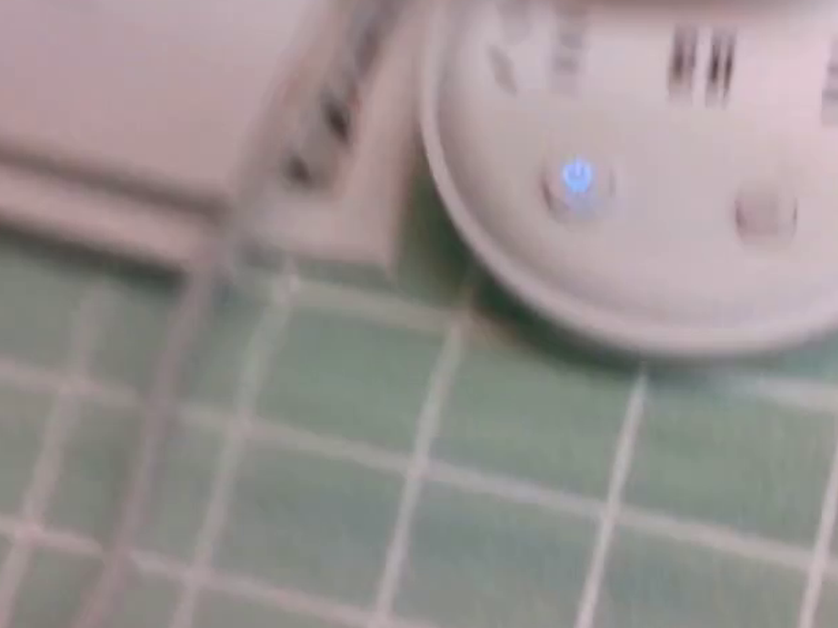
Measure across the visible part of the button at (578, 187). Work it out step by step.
True size ~ 1.6 cm
Edge pixels: (544, 187), (613, 187)
Apparent size = 613 - 544 = 69 px
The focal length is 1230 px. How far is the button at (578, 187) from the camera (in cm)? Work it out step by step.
Distance from the camera = focal length * true size / apparent size = 1230 * 1.6 / 69 = 28.5 cm
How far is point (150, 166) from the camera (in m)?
0.294
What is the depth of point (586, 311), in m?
0.278
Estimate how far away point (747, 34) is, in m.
0.286
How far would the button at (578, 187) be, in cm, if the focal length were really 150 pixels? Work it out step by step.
Distance from the camera = focal length * true size / apparent size = 150 * 1.6 / 69 = 3.5 cm
